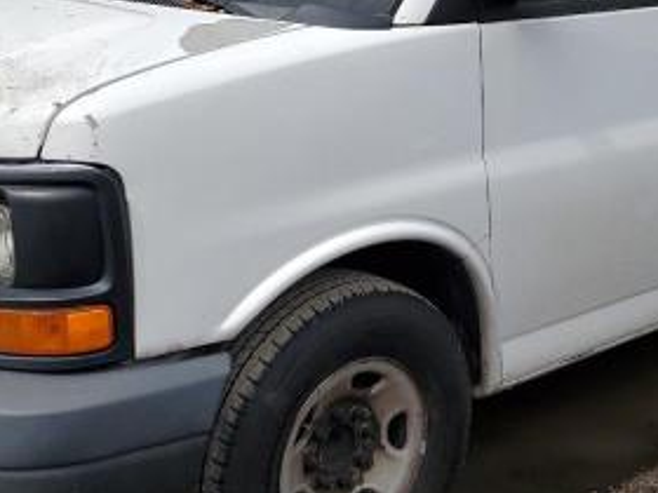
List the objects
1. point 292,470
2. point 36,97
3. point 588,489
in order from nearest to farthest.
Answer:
point 36,97 → point 292,470 → point 588,489

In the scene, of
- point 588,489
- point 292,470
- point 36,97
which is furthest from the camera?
point 588,489

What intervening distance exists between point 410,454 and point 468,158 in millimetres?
735

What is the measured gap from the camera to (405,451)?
3.09 metres

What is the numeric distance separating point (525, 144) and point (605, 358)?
1940mm

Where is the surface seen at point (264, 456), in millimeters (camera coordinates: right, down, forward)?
(-136, 443, 2688)

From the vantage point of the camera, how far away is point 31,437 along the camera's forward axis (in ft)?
7.76

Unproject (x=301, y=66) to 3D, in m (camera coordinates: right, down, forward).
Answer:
(-0.06, -0.38, 2.66)

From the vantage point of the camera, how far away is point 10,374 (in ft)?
8.06

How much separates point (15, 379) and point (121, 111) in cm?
55

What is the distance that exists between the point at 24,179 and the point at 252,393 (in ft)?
2.13

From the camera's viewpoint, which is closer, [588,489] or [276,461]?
[276,461]

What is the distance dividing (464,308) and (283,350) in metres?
0.70

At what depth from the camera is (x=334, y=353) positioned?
276cm

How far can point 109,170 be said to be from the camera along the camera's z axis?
2.39 m

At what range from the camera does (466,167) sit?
9.89ft

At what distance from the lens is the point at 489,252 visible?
312cm

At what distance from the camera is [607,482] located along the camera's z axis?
3.83 m

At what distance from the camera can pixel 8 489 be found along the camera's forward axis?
2389 mm

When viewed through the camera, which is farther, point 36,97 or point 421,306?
point 421,306

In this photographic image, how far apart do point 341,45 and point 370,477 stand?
1037mm

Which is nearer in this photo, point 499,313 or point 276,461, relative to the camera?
point 276,461

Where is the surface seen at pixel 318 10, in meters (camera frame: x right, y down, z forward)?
(-0.02, -0.53, 2.85)
